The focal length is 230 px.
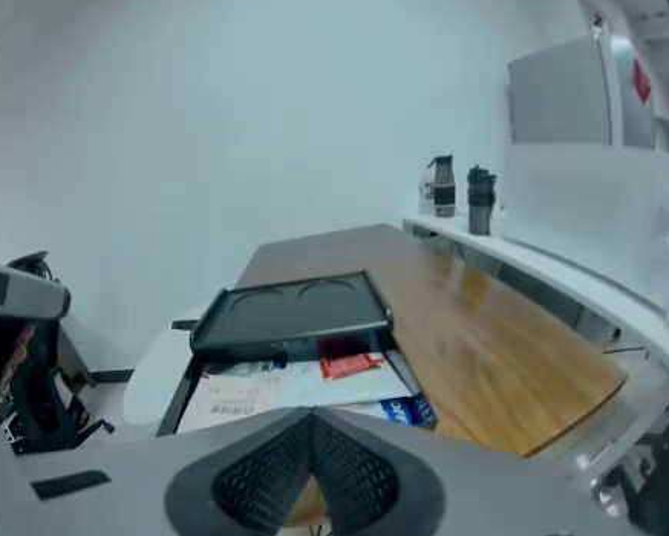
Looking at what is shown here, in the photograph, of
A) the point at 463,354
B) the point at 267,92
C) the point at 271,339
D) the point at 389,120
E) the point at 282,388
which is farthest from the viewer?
the point at 389,120

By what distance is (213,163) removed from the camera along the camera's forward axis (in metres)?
0.873

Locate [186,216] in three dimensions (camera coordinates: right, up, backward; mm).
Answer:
(-658, 247, -919)

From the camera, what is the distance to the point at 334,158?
3.115 feet

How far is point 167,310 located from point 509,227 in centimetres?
147.9

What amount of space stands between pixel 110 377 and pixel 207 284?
118.0cm

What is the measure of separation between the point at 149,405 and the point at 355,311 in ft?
2.471

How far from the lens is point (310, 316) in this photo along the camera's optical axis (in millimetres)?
275

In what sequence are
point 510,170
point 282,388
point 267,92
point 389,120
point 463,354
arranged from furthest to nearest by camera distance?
1. point 389,120
2. point 267,92
3. point 510,170
4. point 463,354
5. point 282,388

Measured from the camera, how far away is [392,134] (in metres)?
0.946

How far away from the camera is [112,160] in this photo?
2.501ft

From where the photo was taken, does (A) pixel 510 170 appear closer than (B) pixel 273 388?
No

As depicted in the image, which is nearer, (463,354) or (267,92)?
(463,354)

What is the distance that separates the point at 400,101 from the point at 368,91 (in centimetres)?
14.4

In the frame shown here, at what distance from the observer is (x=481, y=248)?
60.4 cm

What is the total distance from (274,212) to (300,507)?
99.0 cm

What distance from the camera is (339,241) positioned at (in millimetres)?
872

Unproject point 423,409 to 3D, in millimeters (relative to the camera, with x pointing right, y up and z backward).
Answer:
(86, -129, -188)

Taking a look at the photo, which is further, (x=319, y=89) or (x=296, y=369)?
(x=319, y=89)

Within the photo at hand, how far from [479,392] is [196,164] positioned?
1.142 m

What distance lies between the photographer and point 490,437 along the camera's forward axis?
0.164 m

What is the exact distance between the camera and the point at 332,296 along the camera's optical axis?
315mm

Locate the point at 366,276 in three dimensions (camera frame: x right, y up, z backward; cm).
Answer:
(4.8, -1.2, -34.9)
